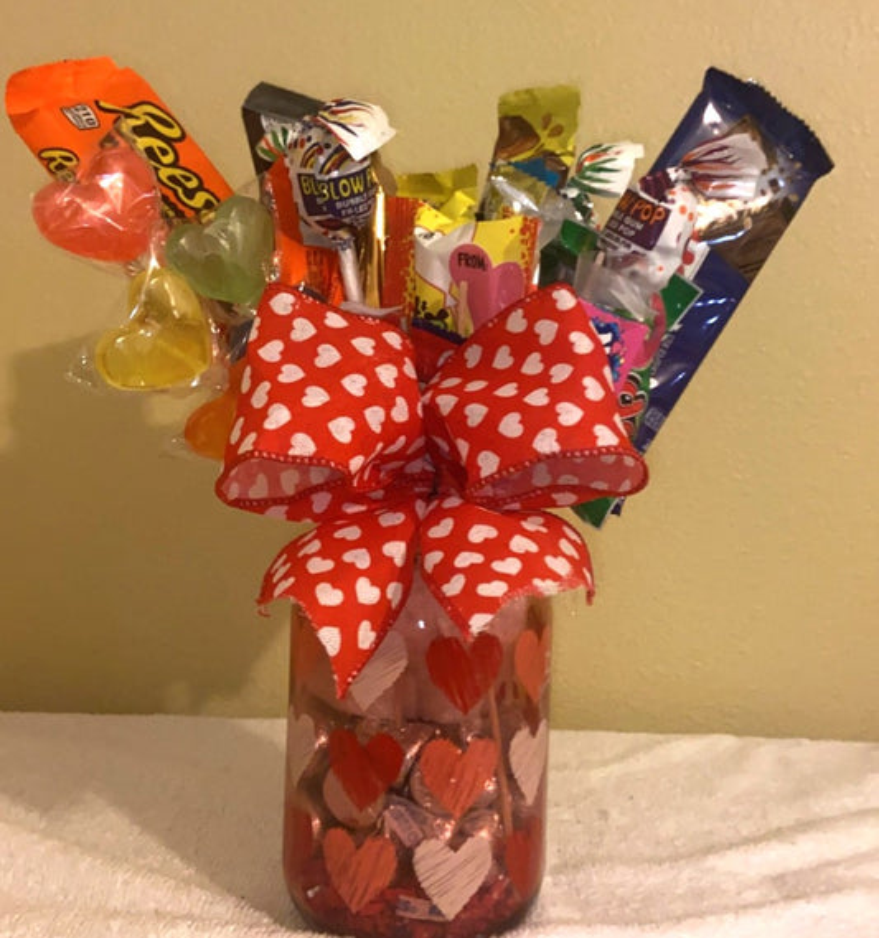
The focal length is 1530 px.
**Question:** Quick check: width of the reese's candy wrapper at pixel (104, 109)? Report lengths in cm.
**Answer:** Looks like 4.5 centimeters.

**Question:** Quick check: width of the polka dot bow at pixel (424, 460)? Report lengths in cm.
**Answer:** Looks like 14.2 centimeters.

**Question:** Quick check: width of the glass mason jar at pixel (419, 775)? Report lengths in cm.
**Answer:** Looks like 9.8 centimeters.

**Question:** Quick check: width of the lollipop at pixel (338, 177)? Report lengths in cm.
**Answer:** Looks like 2.9 centimeters.

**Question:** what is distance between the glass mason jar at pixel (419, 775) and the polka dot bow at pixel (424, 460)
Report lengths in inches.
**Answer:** They're about 4.5 inches apart.

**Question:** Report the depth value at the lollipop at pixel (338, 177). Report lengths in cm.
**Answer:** The lollipop at pixel (338, 177) sits about 54.1 centimeters away.

